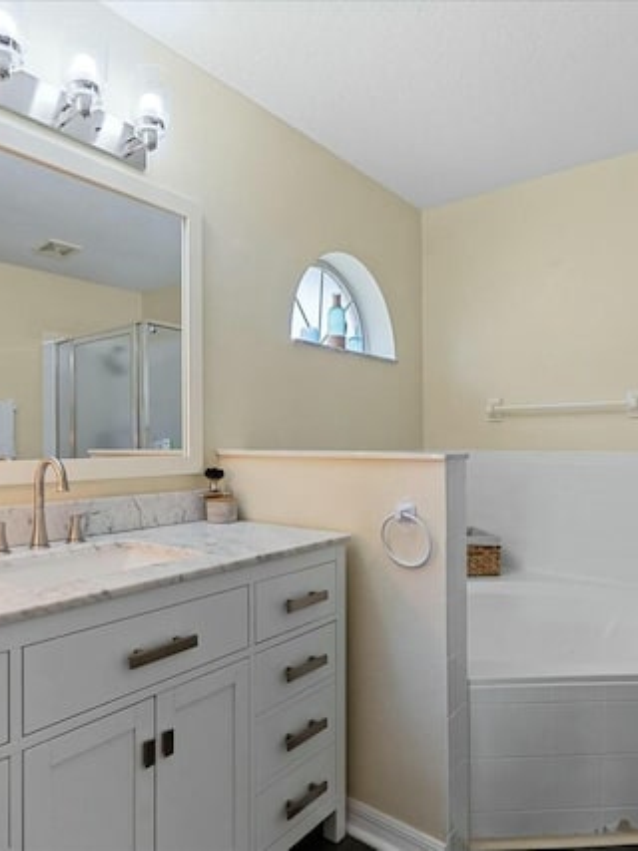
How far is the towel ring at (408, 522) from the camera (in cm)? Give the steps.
Endpoints: (407, 502), (407, 569)
Physical span ≈ 18.1 cm
Apparent span = 569 - 502 = 67 px
Focal length ≈ 600 px
Depth = focal length · physical span / apparent span = 600 · 18.1 / 67 = 162.1 cm
